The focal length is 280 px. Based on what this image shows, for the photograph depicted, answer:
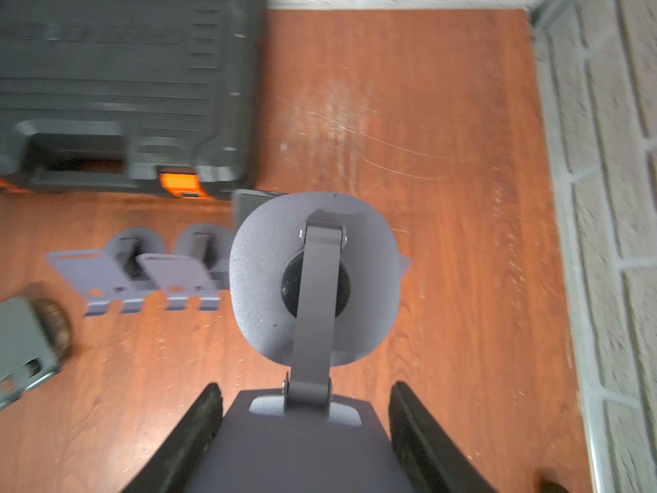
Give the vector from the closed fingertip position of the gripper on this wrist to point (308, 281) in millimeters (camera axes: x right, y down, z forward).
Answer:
(-1, -37, 11)

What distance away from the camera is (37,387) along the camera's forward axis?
302 mm

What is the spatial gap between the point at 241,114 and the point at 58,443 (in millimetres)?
402

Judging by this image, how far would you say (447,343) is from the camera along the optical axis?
13.83 inches

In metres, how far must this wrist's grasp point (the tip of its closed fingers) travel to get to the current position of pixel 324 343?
0.018

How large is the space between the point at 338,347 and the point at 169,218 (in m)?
0.298

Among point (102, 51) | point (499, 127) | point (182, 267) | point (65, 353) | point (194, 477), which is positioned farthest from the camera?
point (499, 127)

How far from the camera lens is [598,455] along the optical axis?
0.347 metres

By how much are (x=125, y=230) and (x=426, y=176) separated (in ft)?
1.297

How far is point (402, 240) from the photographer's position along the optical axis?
362 millimetres

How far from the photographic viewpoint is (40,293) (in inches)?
12.41

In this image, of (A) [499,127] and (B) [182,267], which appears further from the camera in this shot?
(A) [499,127]

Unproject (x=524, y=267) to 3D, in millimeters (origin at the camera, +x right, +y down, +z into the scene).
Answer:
(247, 25, 372)

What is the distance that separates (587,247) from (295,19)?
47.7 cm

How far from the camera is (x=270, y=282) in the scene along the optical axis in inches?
4.98

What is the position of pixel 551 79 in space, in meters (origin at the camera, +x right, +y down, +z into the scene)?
(0.289, -0.204, 0.380)

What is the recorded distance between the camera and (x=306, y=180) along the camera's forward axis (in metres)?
0.363

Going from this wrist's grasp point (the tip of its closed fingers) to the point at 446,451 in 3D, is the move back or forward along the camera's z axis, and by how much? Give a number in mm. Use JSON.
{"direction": "back", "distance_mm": 28}

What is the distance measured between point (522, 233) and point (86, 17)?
1.876ft

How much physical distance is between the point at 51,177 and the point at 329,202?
13.75 inches

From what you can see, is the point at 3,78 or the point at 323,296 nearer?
the point at 323,296

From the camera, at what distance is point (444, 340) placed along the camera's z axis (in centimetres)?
35.1

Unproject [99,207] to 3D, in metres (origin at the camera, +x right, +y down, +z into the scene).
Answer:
(-0.293, -0.047, 0.332)

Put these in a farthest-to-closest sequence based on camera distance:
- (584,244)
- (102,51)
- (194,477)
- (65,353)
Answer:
(584,244) > (65,353) > (102,51) > (194,477)

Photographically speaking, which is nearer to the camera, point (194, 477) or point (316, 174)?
point (194, 477)

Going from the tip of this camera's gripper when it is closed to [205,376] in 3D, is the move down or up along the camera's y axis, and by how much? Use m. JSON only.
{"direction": "down", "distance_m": 0.093}

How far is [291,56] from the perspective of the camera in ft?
1.285
